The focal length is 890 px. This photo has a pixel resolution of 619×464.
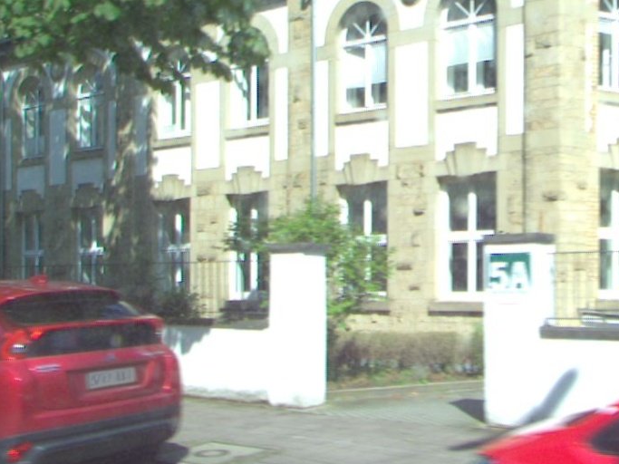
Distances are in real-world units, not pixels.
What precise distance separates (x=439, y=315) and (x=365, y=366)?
10.1ft

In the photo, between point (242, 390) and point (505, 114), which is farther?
point (505, 114)

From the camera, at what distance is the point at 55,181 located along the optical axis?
2430 centimetres

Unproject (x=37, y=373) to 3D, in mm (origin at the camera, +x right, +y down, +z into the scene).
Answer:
(-1928, 982, 6515)

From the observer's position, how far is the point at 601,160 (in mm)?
15613

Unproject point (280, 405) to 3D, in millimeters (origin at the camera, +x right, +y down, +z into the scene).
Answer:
(-335, 2044, 10840)

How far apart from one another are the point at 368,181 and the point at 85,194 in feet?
28.8

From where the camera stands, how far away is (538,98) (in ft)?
50.7

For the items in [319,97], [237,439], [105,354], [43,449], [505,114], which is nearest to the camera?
[43,449]

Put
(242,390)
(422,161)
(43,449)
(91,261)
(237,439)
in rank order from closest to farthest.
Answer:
1. (43,449)
2. (237,439)
3. (242,390)
4. (422,161)
5. (91,261)

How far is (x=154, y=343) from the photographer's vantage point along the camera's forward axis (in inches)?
287

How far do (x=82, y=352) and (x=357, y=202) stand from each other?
485 inches

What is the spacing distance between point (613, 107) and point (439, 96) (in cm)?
325

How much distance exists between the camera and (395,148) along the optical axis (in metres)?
17.4

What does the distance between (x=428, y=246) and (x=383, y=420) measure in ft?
24.4

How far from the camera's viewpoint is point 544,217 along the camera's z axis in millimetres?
15246

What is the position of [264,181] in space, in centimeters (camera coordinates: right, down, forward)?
(-94, -103, 1959)

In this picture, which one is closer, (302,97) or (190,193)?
(302,97)

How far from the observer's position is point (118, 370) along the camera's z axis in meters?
7.05

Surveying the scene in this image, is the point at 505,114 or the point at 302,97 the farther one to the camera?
the point at 302,97

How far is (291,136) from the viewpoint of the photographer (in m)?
19.0

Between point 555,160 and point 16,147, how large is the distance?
629 inches

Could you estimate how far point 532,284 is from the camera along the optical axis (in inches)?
346
